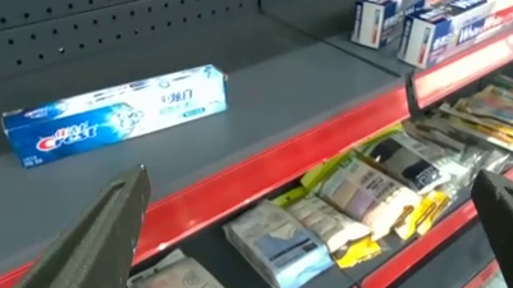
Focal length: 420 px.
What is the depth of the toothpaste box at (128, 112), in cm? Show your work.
True size ≈ 20.5 cm
Edges: (9, 142), (224, 90)
Apparent size = √((224 - 9)² + (142 - 90)²) = 221 px
Depth = focal length × true size / apparent size = 420 × 20.5 / 221 = 39.0 cm
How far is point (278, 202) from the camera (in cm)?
94.9
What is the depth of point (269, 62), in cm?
55.1
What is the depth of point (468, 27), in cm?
54.4
